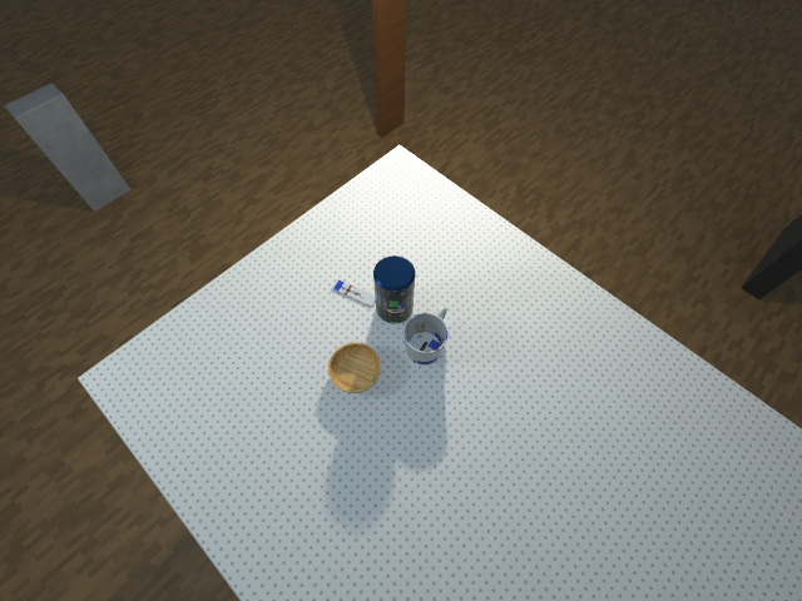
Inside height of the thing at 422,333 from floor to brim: 2 inches
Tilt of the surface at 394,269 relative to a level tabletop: 0 degrees
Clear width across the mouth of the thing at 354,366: 3 inches
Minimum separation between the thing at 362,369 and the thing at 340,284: 3 inches
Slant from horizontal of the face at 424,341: 0 degrees
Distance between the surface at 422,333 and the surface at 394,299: 4 inches
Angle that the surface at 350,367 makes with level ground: 0 degrees
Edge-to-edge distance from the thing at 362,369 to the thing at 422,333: 2 inches
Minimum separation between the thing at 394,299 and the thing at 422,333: 1 inch
